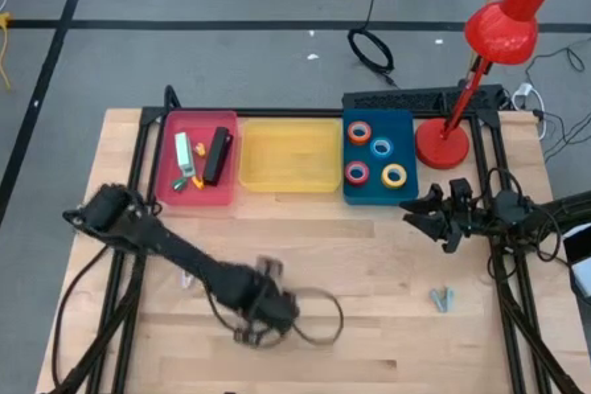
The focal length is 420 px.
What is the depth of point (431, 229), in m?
0.852
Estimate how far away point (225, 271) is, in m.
0.712
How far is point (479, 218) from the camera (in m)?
0.853
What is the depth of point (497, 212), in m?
0.794
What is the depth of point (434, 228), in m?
0.851
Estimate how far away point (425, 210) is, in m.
0.906
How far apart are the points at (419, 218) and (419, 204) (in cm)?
5.8
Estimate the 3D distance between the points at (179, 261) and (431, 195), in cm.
52.7
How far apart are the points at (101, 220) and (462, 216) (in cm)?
65.8
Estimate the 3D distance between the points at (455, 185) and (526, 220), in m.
0.167
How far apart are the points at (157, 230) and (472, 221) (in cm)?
59.8
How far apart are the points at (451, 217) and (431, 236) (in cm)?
5.5
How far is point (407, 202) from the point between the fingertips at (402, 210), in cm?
2.6
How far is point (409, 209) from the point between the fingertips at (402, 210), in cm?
3.0
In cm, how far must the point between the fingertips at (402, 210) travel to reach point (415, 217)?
3.8
